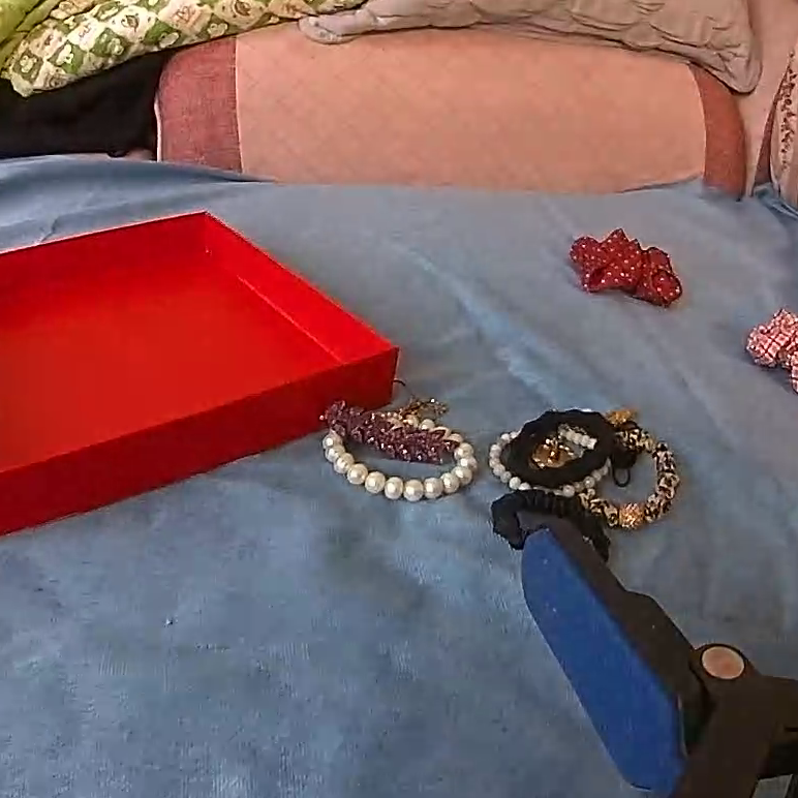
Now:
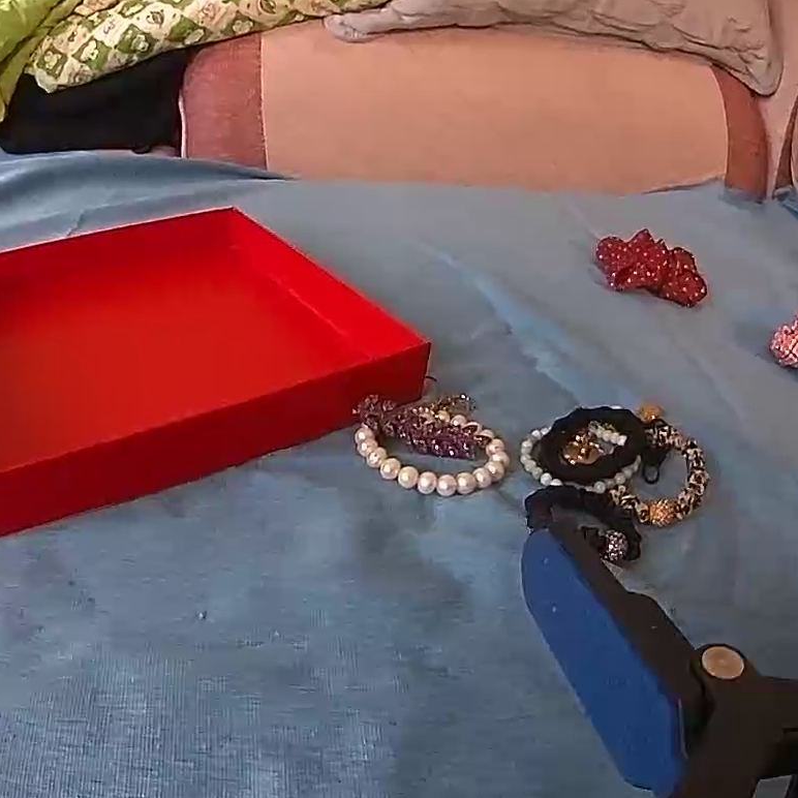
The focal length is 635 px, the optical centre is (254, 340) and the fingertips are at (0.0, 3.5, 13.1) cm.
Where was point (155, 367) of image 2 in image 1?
[127, 373]
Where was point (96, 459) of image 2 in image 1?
[69, 465]
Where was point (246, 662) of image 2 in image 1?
[214, 667]
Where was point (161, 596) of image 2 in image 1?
[131, 602]
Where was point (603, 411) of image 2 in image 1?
[573, 414]
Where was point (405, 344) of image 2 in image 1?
[374, 349]
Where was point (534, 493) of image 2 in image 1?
[502, 497]
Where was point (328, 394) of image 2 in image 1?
[298, 399]
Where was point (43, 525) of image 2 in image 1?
[16, 532]
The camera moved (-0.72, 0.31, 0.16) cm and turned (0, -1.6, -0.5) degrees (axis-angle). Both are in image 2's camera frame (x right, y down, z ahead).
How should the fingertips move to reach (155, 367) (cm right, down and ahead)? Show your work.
Same point in image 1: (127, 373)
Lens distortion: too large to triangulate
Depth ≈ 36.5 cm
Right of the camera = (x - centre x) * depth / focal length = (155 - 254) * 36.5 / 635 = -5.7 cm
Down from the camera = (y - centre y) * depth / focal length = (367 - 340) * 36.5 / 635 = 1.6 cm
From the fingertips = (right, down, depth) - fingertips = (-5.7, 1.6, 36.5) - (0.0, 3.5, 13.1) = (-5.7, -1.9, 23.4) cm
Between the fingers? no
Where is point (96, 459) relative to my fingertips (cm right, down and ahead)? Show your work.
Same point in image 1: (69, 465)
Lens distortion: too large to triangulate
Depth ≈ 25.7 cm
Right of the camera ≈ -6.6 cm
Down from the camera ≈ 5.0 cm
From the fingertips = (right, down, depth) - fingertips = (-6.6, 5.0, 25.7) - (0.0, 3.5, 13.1) = (-6.6, 1.5, 12.6) cm
Between the fingers? no
